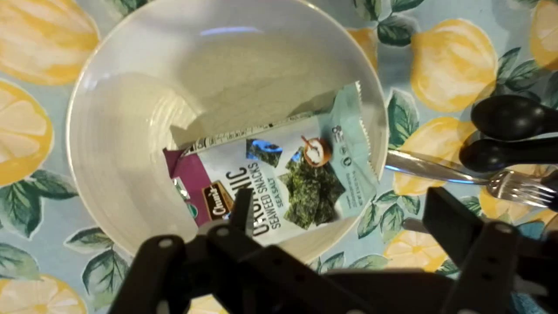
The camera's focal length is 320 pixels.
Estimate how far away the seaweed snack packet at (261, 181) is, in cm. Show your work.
Physical span ≈ 12.3 cm
Opposite edges: (188, 208), (368, 144)
Span in pixels = √((368 − 188)² + (208 − 144)²) = 191 px
Distance from the camera = focal length × physical span / span in pixels = 320 × 12.3 / 191 = 20.6 cm
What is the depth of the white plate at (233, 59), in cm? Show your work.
Physical span ≈ 20.0 cm
Opposite edges: (68, 155), (364, 55)
Span in pixels = √((364 − 68)² + (155 − 55)²) = 312 px
Distance from the camera = focal length × physical span / span in pixels = 320 × 20.0 / 312 = 20.5 cm
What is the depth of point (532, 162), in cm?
25.6
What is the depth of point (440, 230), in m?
0.144
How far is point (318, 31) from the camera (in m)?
0.209
